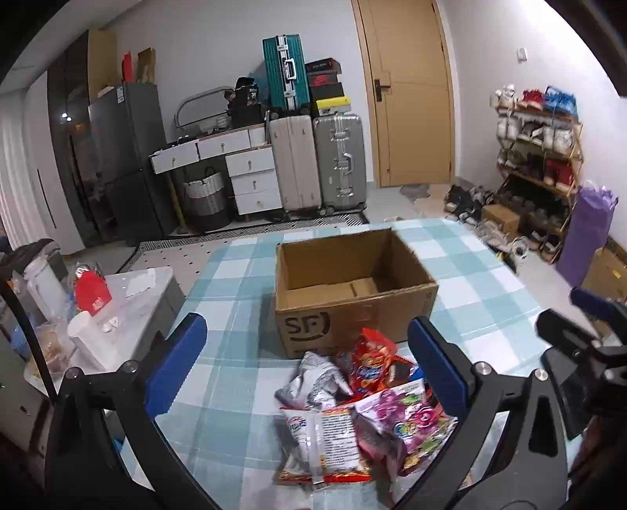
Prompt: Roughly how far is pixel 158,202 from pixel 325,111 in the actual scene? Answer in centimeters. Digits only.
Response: 151.1

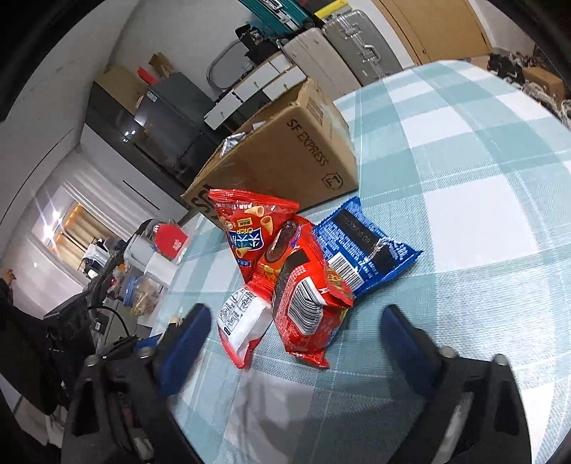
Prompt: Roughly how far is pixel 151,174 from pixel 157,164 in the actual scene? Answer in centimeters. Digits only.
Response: 24.1

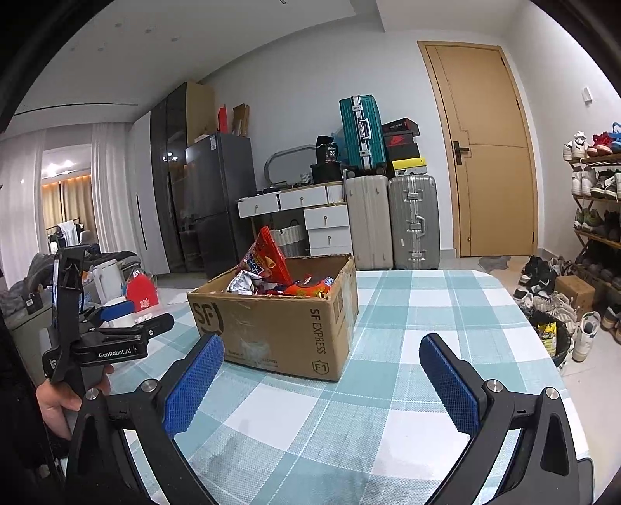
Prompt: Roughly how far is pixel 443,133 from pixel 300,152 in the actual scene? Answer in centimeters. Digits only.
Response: 134.6

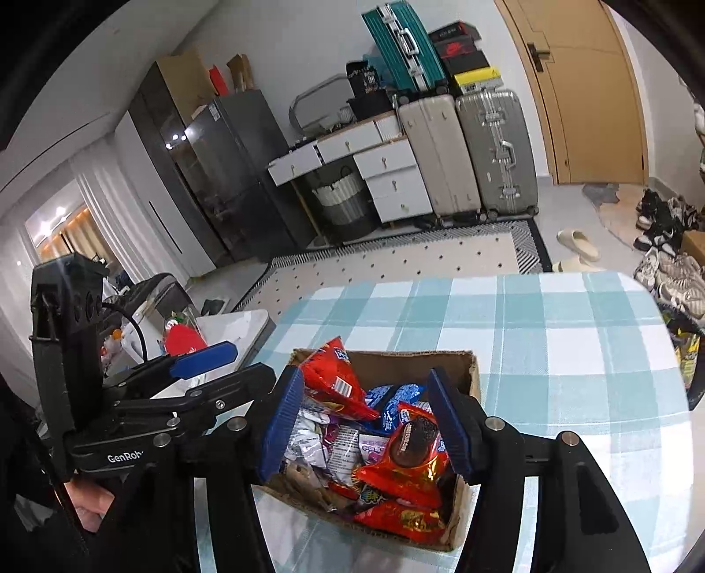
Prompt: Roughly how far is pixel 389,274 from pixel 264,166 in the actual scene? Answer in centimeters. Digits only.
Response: 124.3

